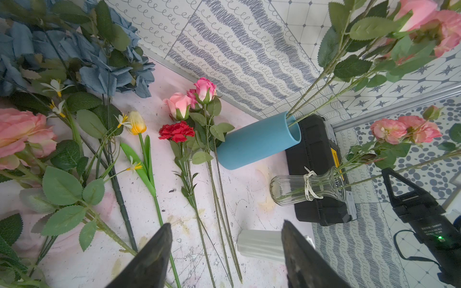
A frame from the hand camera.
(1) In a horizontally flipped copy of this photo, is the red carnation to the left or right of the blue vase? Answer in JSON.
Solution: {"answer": "right"}
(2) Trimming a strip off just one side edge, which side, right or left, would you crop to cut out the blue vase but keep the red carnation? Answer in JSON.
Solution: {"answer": "right"}
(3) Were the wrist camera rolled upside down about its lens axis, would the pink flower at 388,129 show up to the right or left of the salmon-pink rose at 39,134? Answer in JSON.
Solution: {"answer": "left"}
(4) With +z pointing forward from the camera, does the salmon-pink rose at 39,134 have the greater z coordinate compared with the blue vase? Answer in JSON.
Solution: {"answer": "no"}
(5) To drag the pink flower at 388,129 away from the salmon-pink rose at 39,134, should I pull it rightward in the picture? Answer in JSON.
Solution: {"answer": "yes"}
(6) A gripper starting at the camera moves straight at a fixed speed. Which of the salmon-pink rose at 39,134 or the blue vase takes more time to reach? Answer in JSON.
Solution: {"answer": "the blue vase"}
